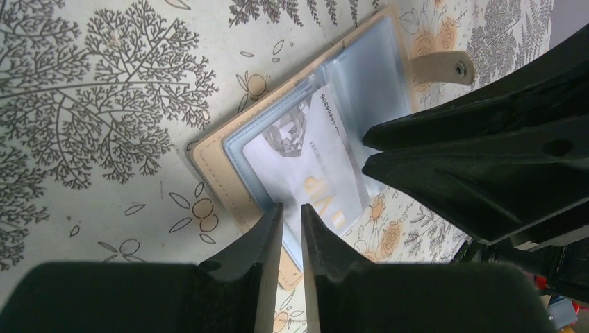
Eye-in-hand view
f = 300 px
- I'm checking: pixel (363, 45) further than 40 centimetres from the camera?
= no
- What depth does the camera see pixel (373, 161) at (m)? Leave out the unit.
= 0.16
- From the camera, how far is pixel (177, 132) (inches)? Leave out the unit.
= 5
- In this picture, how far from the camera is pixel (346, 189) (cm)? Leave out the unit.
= 18
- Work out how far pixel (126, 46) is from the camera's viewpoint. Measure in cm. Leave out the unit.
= 10
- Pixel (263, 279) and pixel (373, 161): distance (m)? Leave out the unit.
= 0.10
